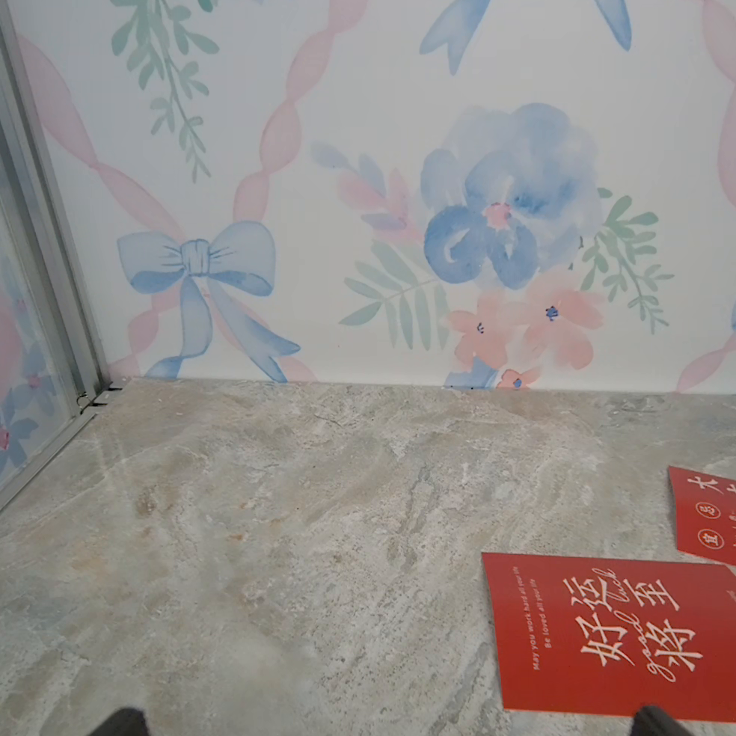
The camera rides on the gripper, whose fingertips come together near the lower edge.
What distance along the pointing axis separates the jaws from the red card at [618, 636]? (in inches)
The red card at [618, 636]: 4.6 inches.
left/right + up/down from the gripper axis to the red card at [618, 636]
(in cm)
It's 11.1 centimeters right and 10.2 centimeters down.
